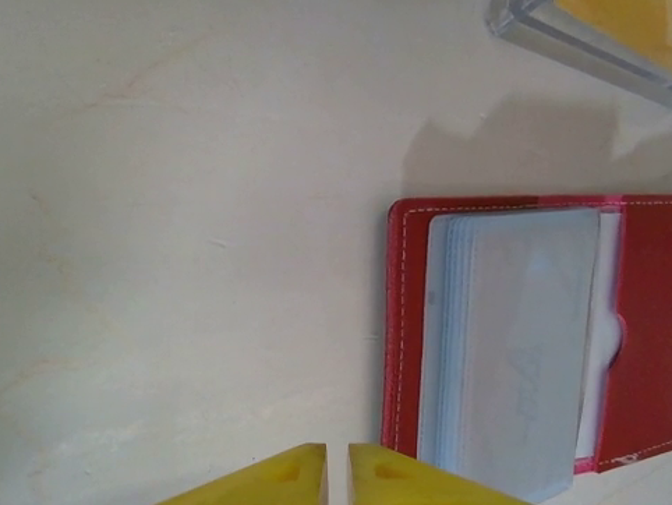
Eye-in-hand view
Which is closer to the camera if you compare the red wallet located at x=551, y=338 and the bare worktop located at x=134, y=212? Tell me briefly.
It's the bare worktop.
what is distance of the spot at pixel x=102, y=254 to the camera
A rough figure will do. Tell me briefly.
11 centimeters.
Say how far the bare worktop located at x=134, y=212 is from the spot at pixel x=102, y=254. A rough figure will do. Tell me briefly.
That's roughly 1 centimeter.
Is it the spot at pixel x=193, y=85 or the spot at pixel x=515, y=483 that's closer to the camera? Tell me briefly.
The spot at pixel x=193, y=85 is nearer the lens.
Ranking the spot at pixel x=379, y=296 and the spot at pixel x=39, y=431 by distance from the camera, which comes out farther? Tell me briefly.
That would be the spot at pixel x=379, y=296.
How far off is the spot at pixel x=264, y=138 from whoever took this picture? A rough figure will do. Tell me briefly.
About 12 centimeters.
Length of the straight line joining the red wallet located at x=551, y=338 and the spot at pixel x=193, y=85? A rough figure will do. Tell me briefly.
Somewhere around 13 centimeters.
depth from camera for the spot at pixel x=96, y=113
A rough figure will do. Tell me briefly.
It's about 11 centimeters away.
